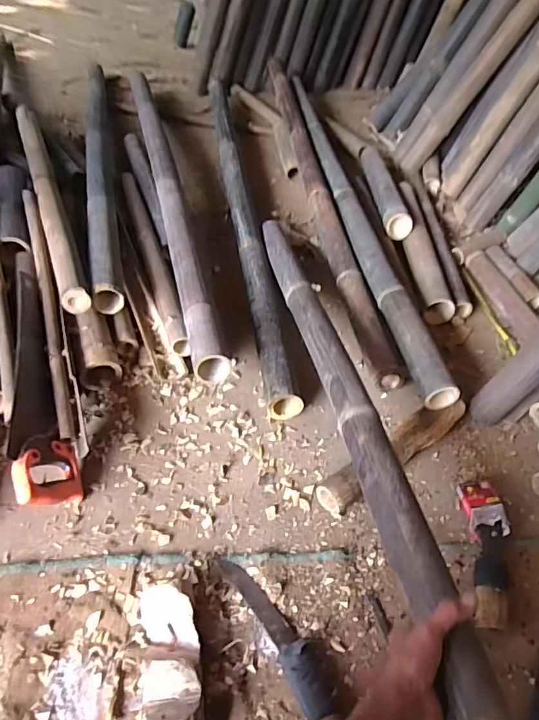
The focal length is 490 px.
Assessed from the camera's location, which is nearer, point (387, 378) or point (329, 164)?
point (387, 378)

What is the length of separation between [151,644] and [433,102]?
1718 mm

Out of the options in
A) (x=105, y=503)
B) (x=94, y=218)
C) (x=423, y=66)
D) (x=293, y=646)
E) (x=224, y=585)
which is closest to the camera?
(x=293, y=646)

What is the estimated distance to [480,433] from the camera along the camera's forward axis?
0.94 meters

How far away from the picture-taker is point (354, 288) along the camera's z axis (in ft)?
3.75

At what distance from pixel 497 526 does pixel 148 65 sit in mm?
2255

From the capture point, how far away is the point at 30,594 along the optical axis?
27.50 inches

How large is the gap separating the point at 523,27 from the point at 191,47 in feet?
4.87

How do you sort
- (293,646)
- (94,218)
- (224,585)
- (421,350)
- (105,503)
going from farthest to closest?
1. (94,218)
2. (421,350)
3. (105,503)
4. (224,585)
5. (293,646)

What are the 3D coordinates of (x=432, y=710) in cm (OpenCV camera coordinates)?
(15.8, 34.0, 42.6)

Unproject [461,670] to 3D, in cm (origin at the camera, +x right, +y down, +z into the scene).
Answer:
(19.1, 31.0, 44.0)

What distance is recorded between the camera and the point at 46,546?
29.98 inches

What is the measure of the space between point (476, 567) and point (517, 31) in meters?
1.53

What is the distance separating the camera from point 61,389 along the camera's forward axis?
2.901 ft

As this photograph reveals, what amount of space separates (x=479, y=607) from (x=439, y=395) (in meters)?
0.38

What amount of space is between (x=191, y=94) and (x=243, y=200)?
903mm

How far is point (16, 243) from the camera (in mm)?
1113

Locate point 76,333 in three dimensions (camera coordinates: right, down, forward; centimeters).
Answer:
(-37.0, -4.5, 98.6)

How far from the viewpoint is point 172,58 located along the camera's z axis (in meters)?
2.29

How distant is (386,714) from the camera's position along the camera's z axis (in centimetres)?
40.1

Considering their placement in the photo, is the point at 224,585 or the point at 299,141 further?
the point at 299,141

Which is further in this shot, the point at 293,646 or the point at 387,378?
the point at 387,378

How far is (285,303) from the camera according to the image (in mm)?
1089
